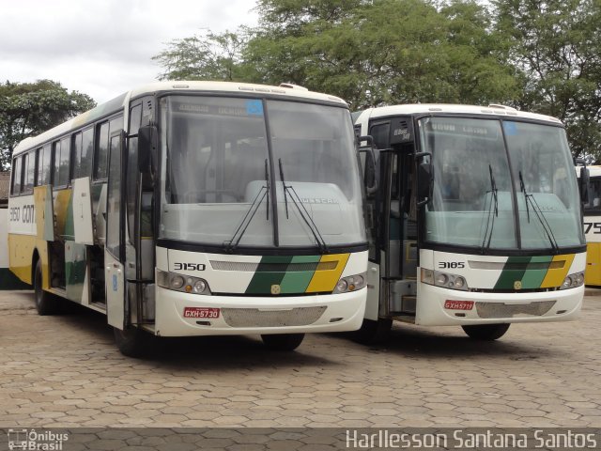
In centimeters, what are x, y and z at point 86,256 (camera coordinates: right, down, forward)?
(-272, 39, 1202)

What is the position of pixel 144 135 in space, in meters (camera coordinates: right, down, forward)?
(-1.55, -0.89, 9.37)

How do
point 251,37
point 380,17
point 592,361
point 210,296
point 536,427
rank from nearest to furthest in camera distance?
1. point 536,427
2. point 210,296
3. point 592,361
4. point 380,17
5. point 251,37

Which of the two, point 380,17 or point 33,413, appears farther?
point 380,17

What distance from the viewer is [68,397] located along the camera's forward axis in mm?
8281

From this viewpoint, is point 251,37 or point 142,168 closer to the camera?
point 142,168

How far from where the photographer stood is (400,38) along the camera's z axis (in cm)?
3006

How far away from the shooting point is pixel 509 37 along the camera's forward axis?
113 feet

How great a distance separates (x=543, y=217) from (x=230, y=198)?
3.93 m

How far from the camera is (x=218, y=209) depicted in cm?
944

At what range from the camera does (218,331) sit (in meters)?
9.34

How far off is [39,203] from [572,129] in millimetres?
26219

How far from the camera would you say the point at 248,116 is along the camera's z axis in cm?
988

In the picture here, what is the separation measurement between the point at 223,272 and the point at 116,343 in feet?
7.83

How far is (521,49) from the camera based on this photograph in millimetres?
35281

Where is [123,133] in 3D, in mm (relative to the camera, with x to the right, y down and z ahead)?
(-1956, -1012, 10430)

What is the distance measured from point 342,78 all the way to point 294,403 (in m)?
22.2

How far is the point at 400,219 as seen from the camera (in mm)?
11461

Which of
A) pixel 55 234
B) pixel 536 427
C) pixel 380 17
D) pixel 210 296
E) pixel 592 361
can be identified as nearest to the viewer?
pixel 536 427

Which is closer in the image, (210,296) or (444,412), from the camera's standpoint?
(444,412)

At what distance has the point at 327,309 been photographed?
9781 mm

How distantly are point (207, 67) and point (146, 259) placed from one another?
3204 cm

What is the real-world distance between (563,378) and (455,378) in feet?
3.65
